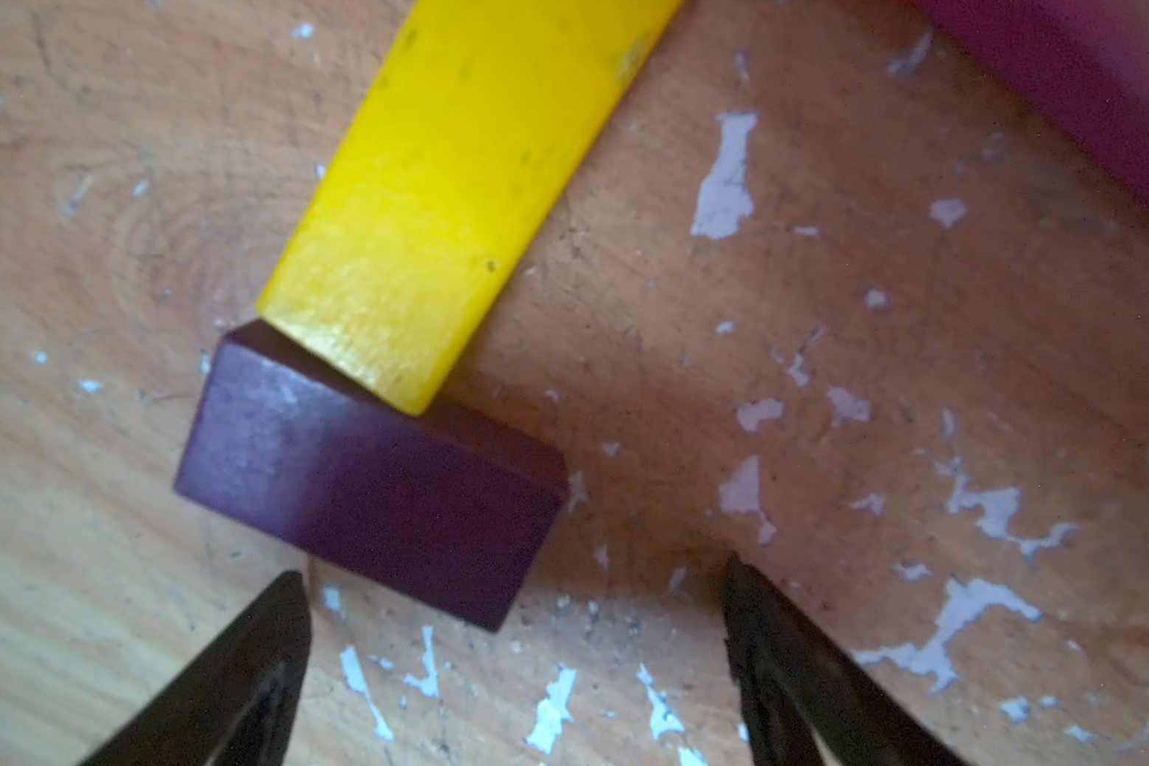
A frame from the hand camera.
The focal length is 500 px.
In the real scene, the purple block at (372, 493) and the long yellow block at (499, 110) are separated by 5.9 centimeters, point to point.
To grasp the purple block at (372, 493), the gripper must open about 2.8 centimeters.
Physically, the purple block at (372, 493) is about 5.9 centimeters in length.
